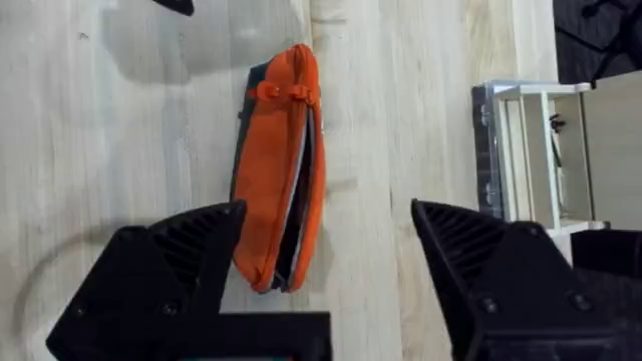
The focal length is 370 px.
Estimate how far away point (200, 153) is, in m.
0.368
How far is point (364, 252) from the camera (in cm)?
43.3
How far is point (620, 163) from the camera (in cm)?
44.0
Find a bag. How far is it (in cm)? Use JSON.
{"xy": [281, 171], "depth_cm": 32.0}
